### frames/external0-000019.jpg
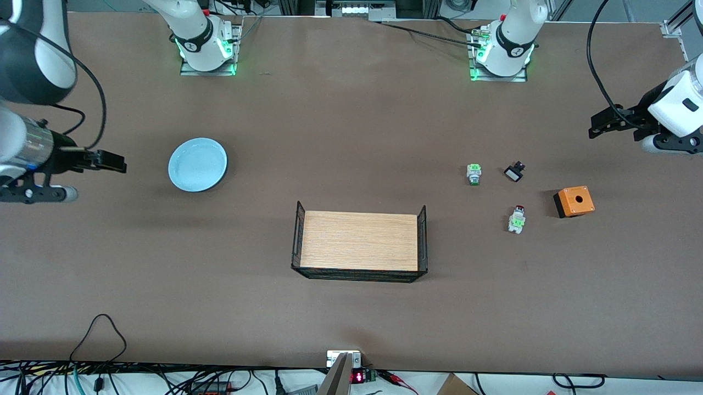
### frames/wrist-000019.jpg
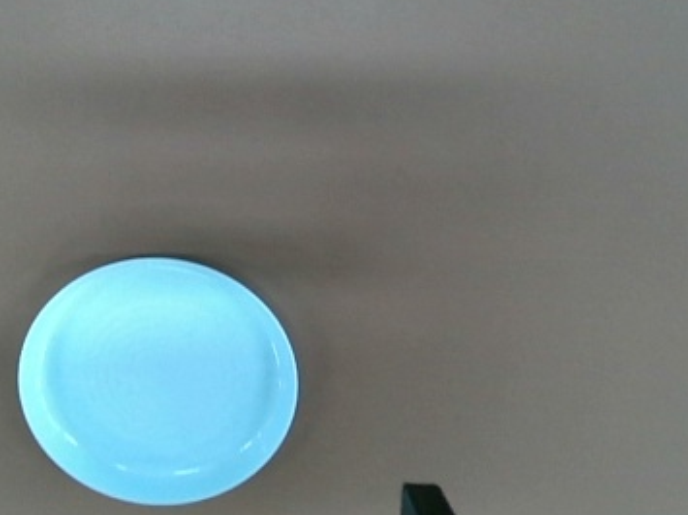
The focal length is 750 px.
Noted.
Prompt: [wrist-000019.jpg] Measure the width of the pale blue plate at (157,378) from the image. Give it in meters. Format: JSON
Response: {"result_m": 0.190}

